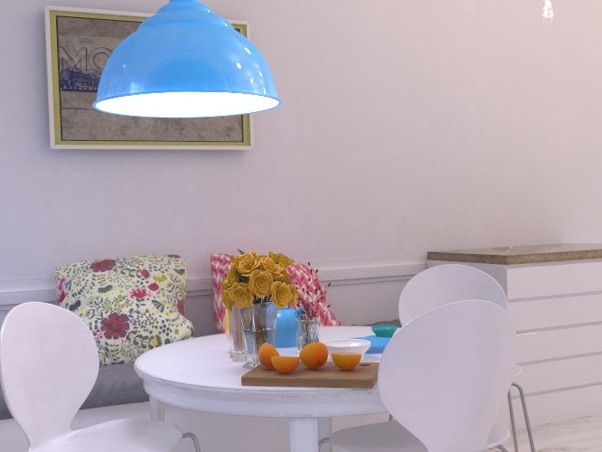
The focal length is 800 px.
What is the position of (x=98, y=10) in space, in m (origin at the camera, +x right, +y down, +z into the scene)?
(-0.91, -0.97, 3.62)

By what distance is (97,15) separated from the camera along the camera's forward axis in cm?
362

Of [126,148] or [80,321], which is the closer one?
[80,321]

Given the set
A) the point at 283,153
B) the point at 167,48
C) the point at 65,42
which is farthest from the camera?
the point at 283,153

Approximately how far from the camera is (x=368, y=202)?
4311 mm

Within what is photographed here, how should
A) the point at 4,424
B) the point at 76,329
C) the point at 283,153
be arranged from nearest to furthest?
the point at 76,329, the point at 4,424, the point at 283,153

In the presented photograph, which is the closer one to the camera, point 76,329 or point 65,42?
point 76,329

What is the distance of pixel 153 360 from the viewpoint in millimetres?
2509

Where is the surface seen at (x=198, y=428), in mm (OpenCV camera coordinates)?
(-400, 791, 3108)

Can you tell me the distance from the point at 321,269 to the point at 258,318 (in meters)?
1.90

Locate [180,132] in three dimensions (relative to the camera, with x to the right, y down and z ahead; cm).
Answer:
(-57, -44, 379)

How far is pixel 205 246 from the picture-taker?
12.8 feet

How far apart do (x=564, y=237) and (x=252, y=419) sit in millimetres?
2585

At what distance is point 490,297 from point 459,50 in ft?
6.02

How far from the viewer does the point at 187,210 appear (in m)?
3.87

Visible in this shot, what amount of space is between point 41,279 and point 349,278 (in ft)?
5.14

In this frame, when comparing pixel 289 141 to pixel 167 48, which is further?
pixel 289 141

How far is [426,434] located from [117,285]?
1.75m

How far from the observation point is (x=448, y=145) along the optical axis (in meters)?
4.54

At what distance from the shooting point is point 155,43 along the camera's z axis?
221cm

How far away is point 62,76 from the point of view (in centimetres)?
355

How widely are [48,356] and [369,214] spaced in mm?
2292

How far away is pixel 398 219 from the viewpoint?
4394mm
